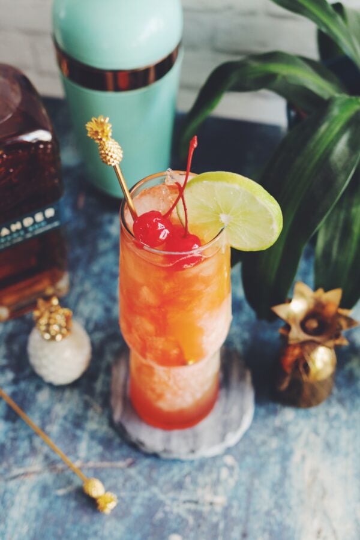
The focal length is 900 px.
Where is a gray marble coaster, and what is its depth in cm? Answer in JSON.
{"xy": [202, 432], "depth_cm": 62.6}
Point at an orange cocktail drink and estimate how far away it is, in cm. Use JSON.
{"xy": [171, 315], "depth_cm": 53.8}
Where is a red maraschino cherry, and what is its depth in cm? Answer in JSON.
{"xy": [160, 223], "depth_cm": 50.3}
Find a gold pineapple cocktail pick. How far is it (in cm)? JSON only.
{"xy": [110, 152], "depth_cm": 48.7}
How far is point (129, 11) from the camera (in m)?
0.630
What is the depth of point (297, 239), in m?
0.596
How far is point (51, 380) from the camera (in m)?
0.642
